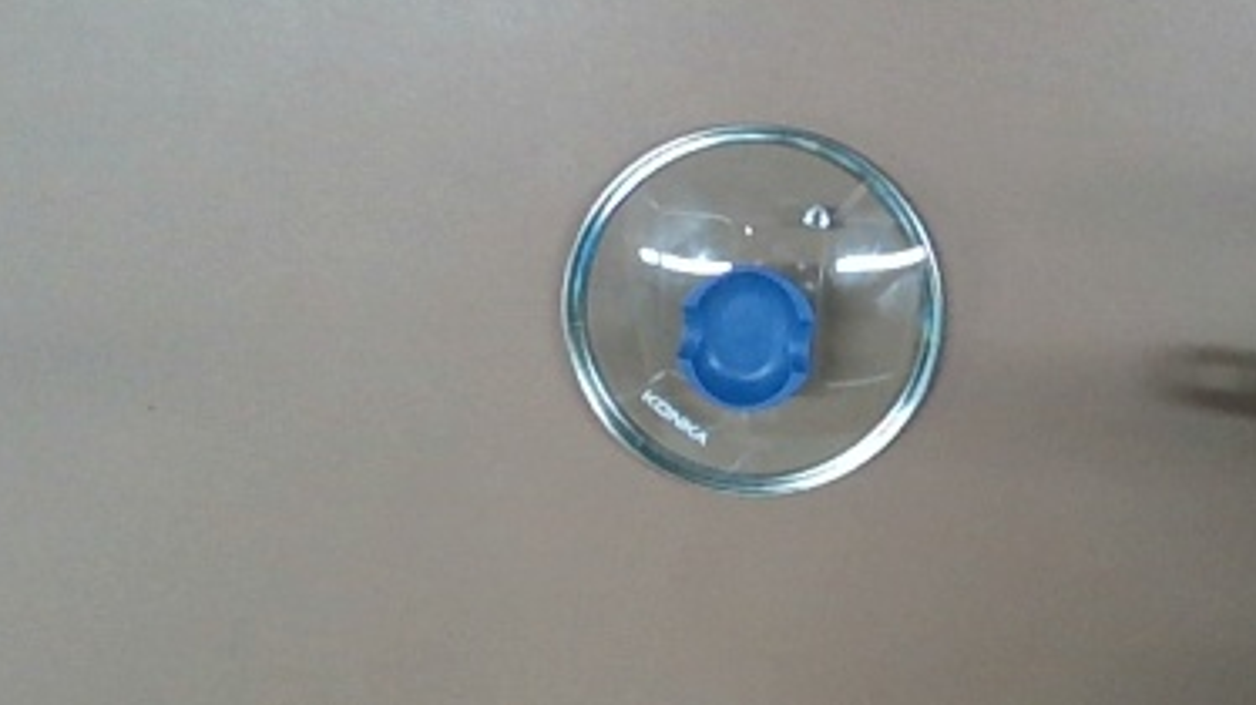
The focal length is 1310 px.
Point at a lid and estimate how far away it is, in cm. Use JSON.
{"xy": [753, 317], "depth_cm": 54.5}
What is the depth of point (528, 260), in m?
0.596
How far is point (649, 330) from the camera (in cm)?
60.1
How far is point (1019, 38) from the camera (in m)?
0.575
